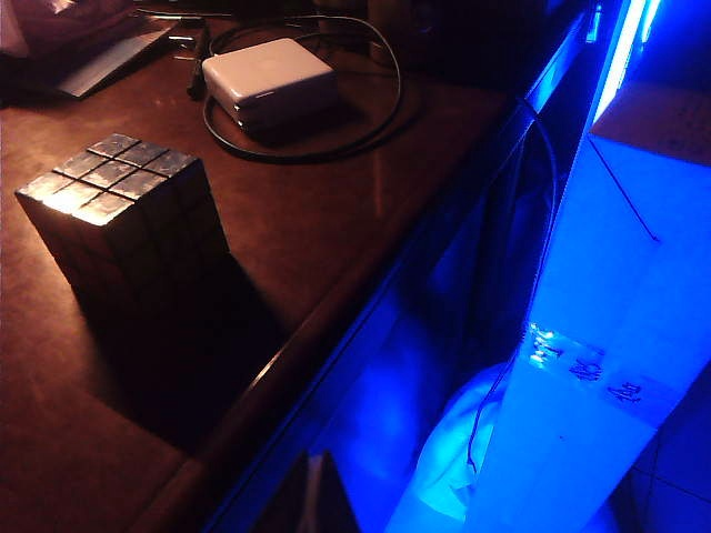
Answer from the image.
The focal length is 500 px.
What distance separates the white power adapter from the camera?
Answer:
35.6 centimeters
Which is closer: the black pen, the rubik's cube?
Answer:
The rubik's cube
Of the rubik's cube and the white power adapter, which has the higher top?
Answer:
The rubik's cube
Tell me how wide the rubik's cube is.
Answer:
8.2 centimeters
